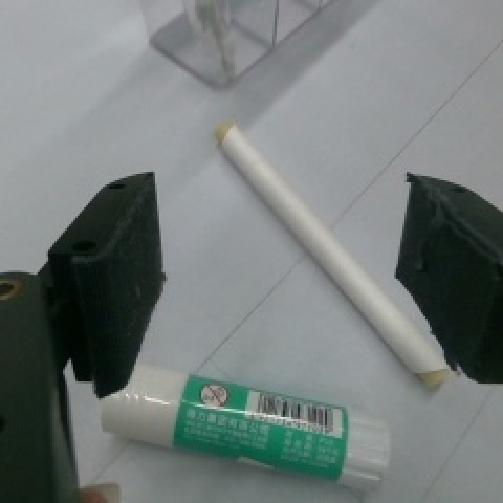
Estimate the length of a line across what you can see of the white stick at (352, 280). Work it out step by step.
True span: about 14.7 cm
Endpoints: (218, 127), (442, 382)
Span in pixels = sqrt((442 - 218)^2 + (382 - 127)^2) = 339 px
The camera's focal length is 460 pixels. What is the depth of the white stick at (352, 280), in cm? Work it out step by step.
Distance = focal length * true span / span in pixels = 460 * 14.7 / 339 = 19.9 cm
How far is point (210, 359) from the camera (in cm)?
18.2
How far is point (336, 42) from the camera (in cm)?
25.6
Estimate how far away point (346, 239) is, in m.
0.205
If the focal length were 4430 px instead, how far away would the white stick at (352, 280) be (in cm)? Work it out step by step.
Distance = focal length * true span / span in pixels = 4430 * 14.7 / 339 = 192.1 cm
